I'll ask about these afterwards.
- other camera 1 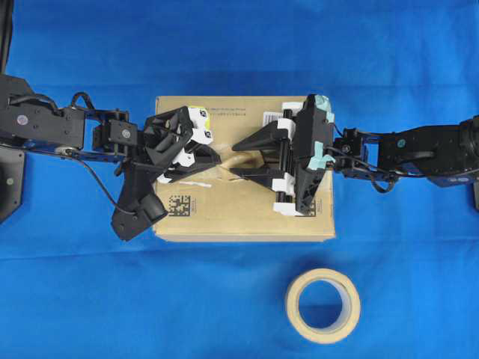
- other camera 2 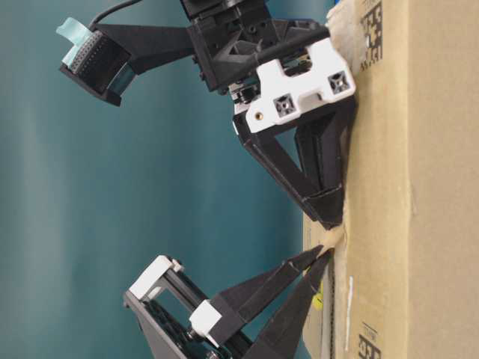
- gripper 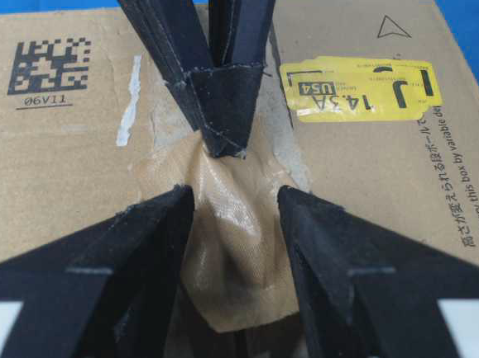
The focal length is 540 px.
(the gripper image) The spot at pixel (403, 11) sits 9.4 inches from the camera.
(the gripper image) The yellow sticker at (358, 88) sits 8.1 inches from the camera.
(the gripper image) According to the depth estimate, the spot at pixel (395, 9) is 9.3 inches from the camera.
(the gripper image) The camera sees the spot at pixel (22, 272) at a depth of 3.3 inches.
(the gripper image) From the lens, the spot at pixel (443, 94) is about 8.3 inches away.
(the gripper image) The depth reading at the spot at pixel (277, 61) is 8.2 inches.
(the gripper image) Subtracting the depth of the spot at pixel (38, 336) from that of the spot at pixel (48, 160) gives 4.8 inches.
